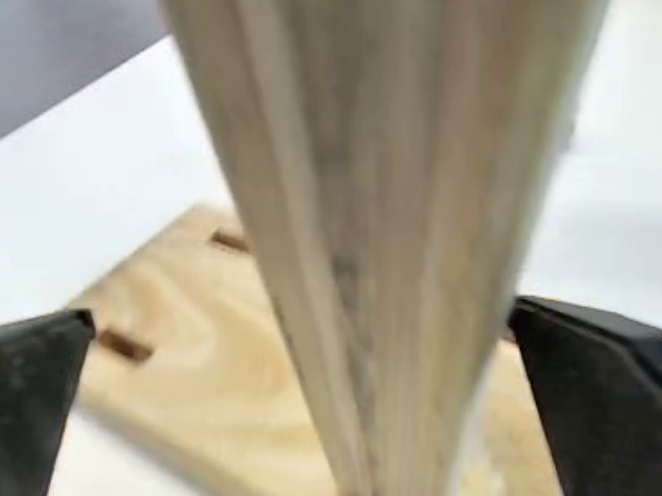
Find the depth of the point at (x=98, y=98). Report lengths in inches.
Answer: approximately 20.1in
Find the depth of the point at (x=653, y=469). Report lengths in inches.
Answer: approximately 2.5in
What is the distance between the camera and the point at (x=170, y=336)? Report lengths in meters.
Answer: approximately 0.220m
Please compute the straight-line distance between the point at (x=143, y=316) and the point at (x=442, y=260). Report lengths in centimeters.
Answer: approximately 18.4cm
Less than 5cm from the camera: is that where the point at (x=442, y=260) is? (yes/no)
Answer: no
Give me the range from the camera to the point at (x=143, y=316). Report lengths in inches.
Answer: approximately 9.1in
